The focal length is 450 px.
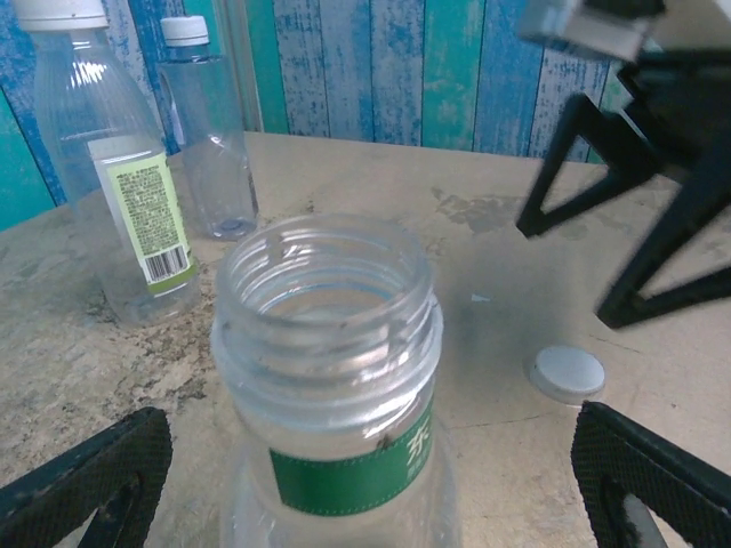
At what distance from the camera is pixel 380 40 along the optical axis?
64.8cm

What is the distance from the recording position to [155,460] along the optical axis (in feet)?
0.30

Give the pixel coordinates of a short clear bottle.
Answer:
(326,344)

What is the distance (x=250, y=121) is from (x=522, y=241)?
1.856 feet

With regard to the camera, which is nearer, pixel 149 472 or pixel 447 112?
pixel 149 472

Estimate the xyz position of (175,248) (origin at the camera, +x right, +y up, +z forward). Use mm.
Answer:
(-128, 17, 296)

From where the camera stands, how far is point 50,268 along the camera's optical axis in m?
0.38

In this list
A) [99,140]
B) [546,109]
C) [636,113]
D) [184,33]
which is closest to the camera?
[636,113]

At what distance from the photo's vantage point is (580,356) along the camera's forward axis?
26.3 cm

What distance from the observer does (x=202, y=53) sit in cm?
34.0

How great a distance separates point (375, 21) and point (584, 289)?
50.5 cm

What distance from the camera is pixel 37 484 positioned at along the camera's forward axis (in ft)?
0.21

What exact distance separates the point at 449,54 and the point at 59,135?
530 millimetres

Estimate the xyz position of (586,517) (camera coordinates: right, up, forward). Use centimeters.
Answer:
(9.7, -10.7, 19.5)

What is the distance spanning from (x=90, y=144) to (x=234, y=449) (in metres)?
0.18

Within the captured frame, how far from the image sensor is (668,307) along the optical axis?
168 mm

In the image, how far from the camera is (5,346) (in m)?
0.30

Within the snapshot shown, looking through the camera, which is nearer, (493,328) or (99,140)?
(99,140)
